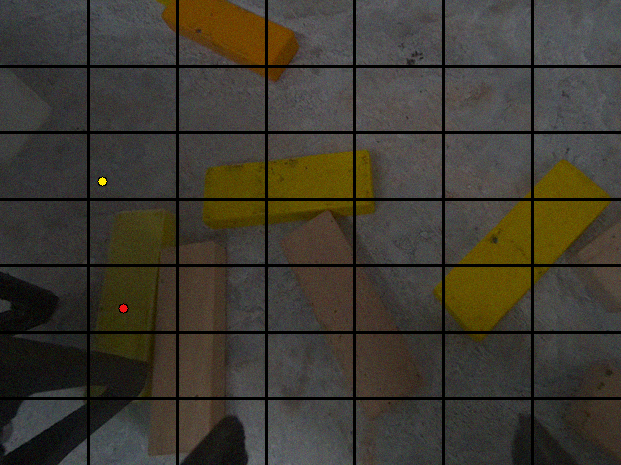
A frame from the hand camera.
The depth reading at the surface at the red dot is 21.3 centimetres.
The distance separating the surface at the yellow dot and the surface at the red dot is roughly 8.4 centimetres.
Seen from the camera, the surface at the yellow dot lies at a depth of 25.7 centimetres.
